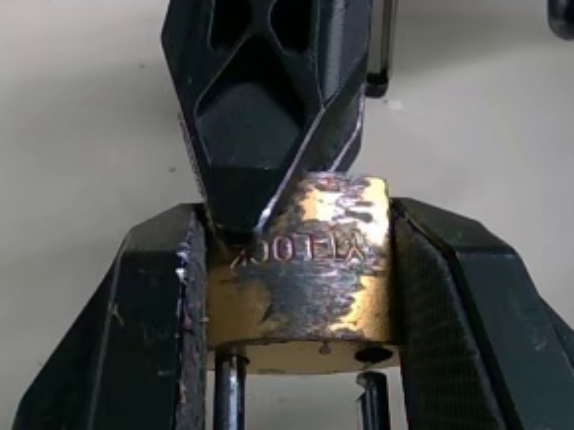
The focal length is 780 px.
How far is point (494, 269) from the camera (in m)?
0.074
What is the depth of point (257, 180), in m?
0.094
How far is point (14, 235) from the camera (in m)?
0.254
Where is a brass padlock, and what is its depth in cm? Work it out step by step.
Pixel: (298, 296)
Edges: (304, 176), (304, 371)
Size in pixels = 371 − 176 = 195 px
Actual size ≈ 2.4 cm
Depth = focal length × actual size / size in pixels = 780 × 2.4 / 195 = 9.6 cm
